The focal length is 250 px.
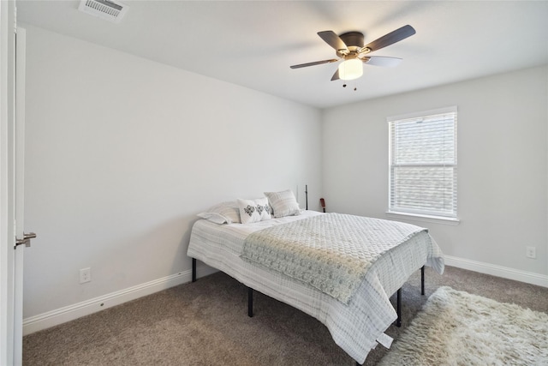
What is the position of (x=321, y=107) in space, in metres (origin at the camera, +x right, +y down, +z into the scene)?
(0.86, -1.37, 4.56)

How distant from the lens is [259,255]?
2.12 metres

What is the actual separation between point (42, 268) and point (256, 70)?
2.71 m

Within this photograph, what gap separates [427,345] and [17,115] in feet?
9.43

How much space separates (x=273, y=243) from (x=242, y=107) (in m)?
2.07

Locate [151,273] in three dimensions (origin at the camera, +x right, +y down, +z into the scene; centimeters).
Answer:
(-129, 96, 266)

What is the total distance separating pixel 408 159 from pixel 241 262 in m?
2.91

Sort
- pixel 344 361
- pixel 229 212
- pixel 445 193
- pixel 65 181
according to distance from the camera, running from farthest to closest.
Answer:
pixel 445 193, pixel 229 212, pixel 65 181, pixel 344 361

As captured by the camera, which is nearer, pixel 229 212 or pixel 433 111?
pixel 229 212

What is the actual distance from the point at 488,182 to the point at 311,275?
2.79 m

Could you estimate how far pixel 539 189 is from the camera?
2785 millimetres

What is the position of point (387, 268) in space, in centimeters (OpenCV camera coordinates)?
(81, 61, 180)

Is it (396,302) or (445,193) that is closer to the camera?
(396,302)

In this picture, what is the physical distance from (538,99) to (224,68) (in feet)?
11.3

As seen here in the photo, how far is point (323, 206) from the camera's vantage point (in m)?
4.62

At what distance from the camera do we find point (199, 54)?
247 centimetres

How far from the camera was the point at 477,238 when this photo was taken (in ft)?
10.4

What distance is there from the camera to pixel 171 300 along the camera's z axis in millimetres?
2508

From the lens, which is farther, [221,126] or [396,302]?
[221,126]

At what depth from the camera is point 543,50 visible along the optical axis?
2.38 metres

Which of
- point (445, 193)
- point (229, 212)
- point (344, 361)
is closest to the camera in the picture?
point (344, 361)

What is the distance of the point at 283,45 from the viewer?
2.27 m

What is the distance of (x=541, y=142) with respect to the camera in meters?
2.75
